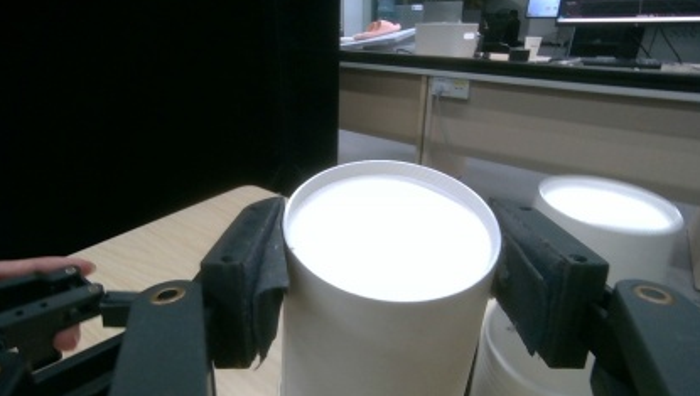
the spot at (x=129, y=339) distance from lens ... 2 in
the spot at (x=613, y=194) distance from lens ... 6 in
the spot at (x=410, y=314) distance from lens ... 3 in
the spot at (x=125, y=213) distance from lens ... 40 in
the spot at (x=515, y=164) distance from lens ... 60 in
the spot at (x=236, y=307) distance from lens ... 3 in
